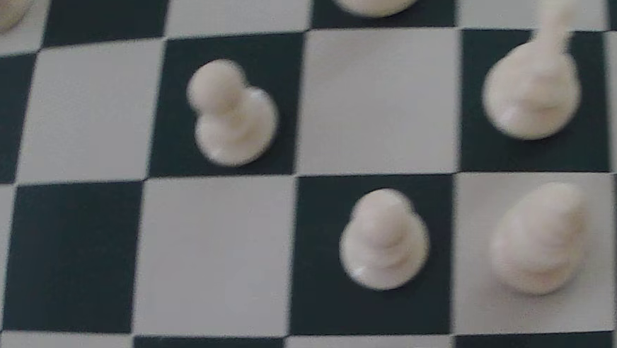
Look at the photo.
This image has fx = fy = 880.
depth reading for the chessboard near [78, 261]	20.6 cm
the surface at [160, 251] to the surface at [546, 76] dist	9.7 cm
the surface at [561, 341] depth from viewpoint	18.6 cm
